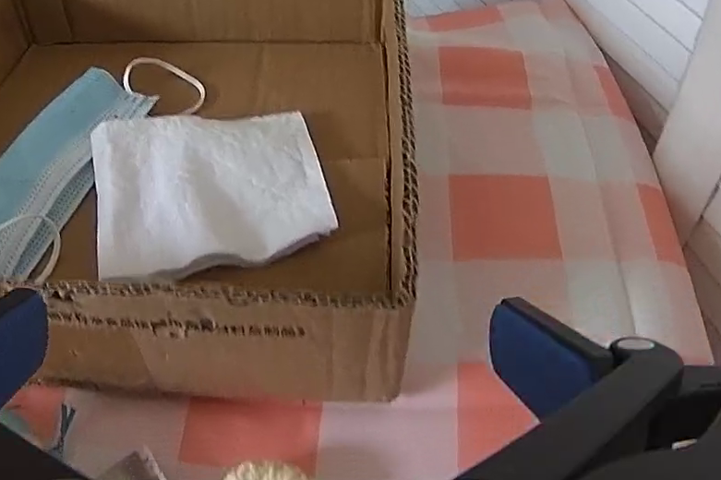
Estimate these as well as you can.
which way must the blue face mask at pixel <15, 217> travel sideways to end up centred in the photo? right
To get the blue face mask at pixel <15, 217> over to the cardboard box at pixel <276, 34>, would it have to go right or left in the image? right
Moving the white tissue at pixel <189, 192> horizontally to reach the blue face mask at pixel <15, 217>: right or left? left
